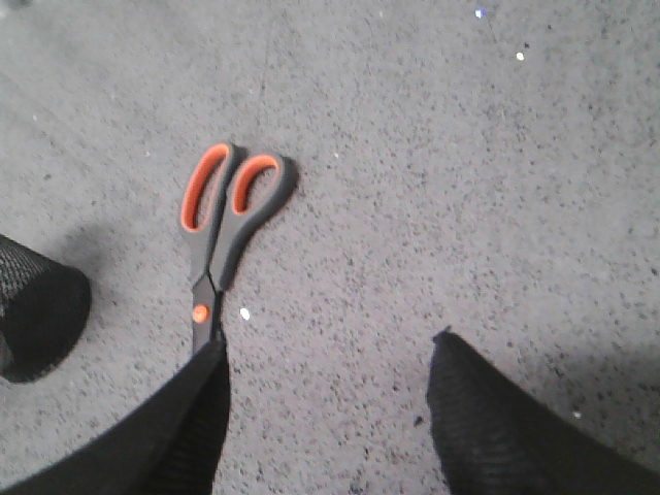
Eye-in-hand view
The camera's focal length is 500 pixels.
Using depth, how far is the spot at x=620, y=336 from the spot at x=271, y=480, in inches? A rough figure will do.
The Euclidean distance from the spot at x=620, y=336 to the spot at x=271, y=480 measures 7 inches.

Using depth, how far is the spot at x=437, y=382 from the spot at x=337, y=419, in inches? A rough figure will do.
The Euclidean distance from the spot at x=437, y=382 to the spot at x=337, y=419 measures 6 inches.

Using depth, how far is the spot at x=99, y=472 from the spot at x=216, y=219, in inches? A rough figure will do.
The Euclidean distance from the spot at x=99, y=472 to the spot at x=216, y=219 measures 10 inches.

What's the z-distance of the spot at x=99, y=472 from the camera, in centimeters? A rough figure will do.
From the viewpoint of this photo, the spot at x=99, y=472 is 7 centimeters away.

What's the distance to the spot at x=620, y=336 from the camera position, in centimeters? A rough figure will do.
Along the camera's viewing axis, the spot at x=620, y=336 is 21 centimeters out.

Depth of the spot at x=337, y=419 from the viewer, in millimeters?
The spot at x=337, y=419 sits 238 millimeters from the camera.

